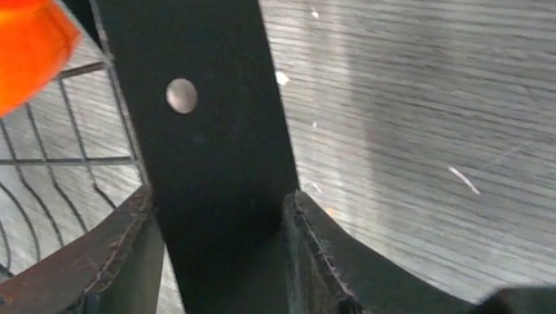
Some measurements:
The spot at pixel column 74, row 291 is at a depth of 3.1 inches.
The nearer to the camera, of the spot at pixel column 254, row 44 and the spot at pixel column 409, row 124, is the spot at pixel column 254, row 44.
A string stretched from the spot at pixel column 235, row 300 to the spot at pixel column 365, row 71 would measure 2.8 inches.
